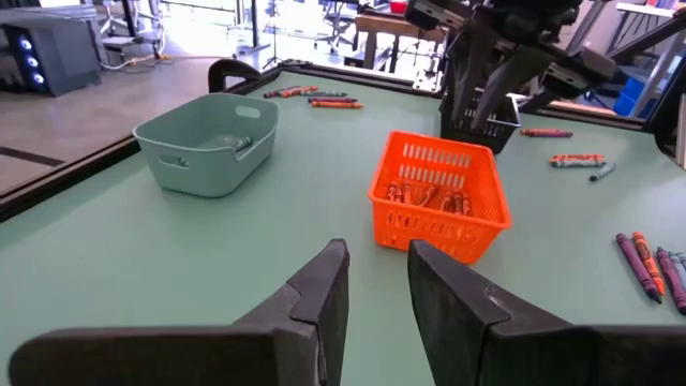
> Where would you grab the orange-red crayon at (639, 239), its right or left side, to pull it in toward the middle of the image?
Left.
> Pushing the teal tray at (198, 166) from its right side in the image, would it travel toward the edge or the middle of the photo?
The edge.
